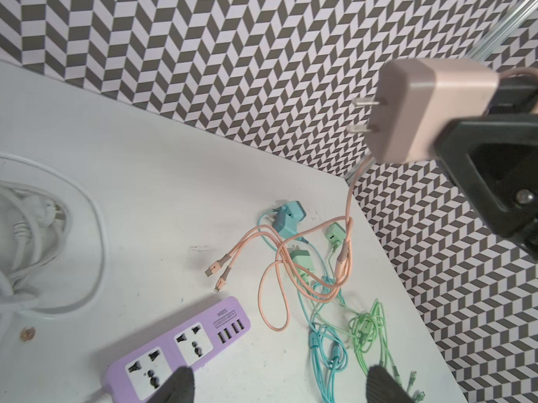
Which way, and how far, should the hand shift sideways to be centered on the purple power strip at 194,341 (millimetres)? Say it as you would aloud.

left: eighty-nine millimetres

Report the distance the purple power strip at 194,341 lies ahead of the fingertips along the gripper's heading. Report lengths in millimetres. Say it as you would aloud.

one hundred forty-seven millimetres

